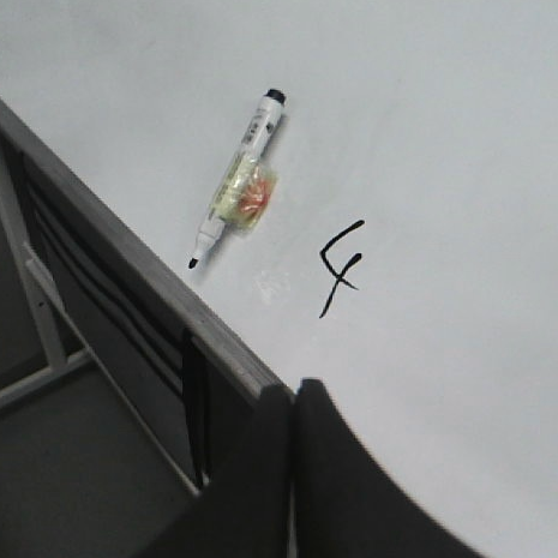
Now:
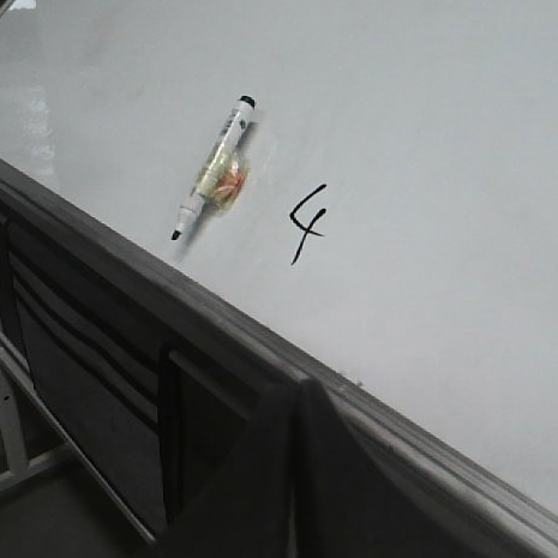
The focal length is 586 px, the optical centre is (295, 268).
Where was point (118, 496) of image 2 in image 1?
[148, 428]
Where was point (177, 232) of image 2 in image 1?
[194, 259]
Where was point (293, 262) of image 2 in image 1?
[321, 315]
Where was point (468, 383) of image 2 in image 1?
[513, 519]
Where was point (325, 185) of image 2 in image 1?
[363, 222]
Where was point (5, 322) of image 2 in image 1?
[33, 237]
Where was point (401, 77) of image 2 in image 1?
[467, 87]
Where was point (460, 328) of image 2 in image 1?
[509, 448]
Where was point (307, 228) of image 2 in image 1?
[339, 275]
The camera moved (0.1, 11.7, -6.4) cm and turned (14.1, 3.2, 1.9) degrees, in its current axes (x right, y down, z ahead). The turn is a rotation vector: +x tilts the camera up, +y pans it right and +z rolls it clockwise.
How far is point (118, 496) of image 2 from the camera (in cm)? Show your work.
Same point in image 1: (148, 428)
Lens distortion: small
Without the rotation = (148, 428) rotated by (-14.1, -3.2, -1.9) degrees = (103, 609)
Shift in y = 609 - 496 = 113 px
Pixels from centre = 609 - 268 = 341 px
Depth = (focal length · move down - pixels from centre · move ahead) / shift = (586 · 11.7 - 341 · (-6.4)) / 113 = (6856.2 - (-2182.4)) / 113 = 9038.6 / 113 = 80.0 cm
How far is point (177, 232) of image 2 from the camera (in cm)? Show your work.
Same point in image 1: (194, 259)
Lens distortion: small
Without the rotation = (194, 259) rotated by (-14.1, -3.2, -1.9) degrees = (159, 411)
Shift in y = 411 - 232 = 179 px
Pixels from centre = 411 - 268 = 143 px
Depth = (focal length · move down - pixels from centre · move ahead) / shift = (586 · 11.7 - 143 · (-6.4)) / 179 = (6856.2 - (-915.2)) / 179 = 7771.4 / 179 = 43.4 cm
